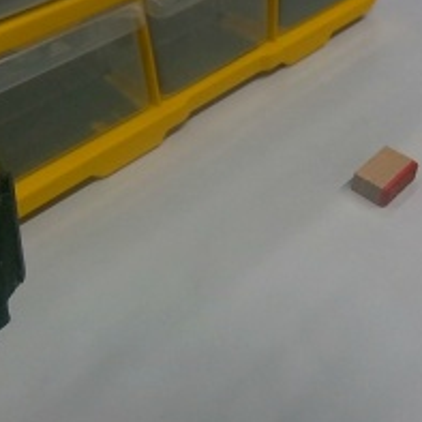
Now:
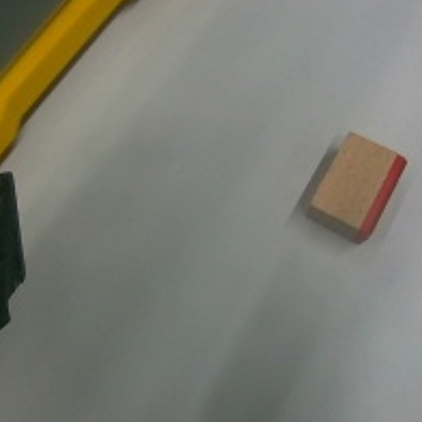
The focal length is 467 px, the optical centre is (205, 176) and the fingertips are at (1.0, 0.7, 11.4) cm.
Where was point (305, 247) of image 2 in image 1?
[343, 205]
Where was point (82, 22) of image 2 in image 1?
[237, 73]
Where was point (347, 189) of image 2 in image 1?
[378, 170]
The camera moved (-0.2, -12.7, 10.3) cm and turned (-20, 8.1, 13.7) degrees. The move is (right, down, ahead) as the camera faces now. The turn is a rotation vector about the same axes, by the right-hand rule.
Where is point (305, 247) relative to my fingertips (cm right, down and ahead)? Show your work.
Same point in image 1: (343, 205)
Lens distortion: small
Without the rotation = (343, 205) rotated by (20, -8.1, -13.7) degrees = (262, 14)
Shift in y = 14 - 247 = -233 px
Pixels from centre = 14 - 176 = -162 px
Depth = (focal length * move down - pixels from centre * move ahead) / shift = (467 * (-12.7) - (-162) * 10.3) / (-233) = (-5930.9 - (-1668.6)) / (-233) = -4262.3 / (-233) = 18.3 cm
Right of the camera = (x - centre x) * depth / focal length = (305 - 205) * 18.3 / 467 = 3.9 cm
Down from the camera = (y - centre y) * depth / focal length = (247 - 176) * 18.3 / 467 = 2.8 cm
From the fingertips = (right, down, depth) - fingertips = (3.9, 2.8, 18.3) - (1.0, 0.7, 11.4) = (2.9, 2.1, 6.9) cm
If I closed now, would that point be between the fingertips? no
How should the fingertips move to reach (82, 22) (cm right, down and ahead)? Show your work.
Same point in image 1: (237, 73)
Lens distortion: small
Without the rotation = (237, 73) rotated by (20, -8.1, -13.7) degrees = (119, -117)
Shift in y = -117 - 22 = -139 px
Pixels from centre = -117 - 176 = -293 px
Depth = (focal length * move down - pixels from centre * move ahead) / shift = (467 * (-12.7) - (-293) * 10.3) / (-139) = (-5930.9 - (-3017.9)) / (-139) = -2913 / (-139) = 21.0 cm
Right of the camera = (x - centre x) * depth / focal length = (82 - 205) * 21.0 / 467 = -5.5 cm
Down from the camera = (y - centre y) * depth / focal length = (22 - 176) * 21.0 / 467 = -6.9 cm
From the fingertips = (right, down, depth) - fingertips = (-5.5, -6.9, 21.0) - (1.0, 0.7, 11.4) = (-6.5, -7.6, 9.6) cm
If I closed now, would that point be between the fingertips? no
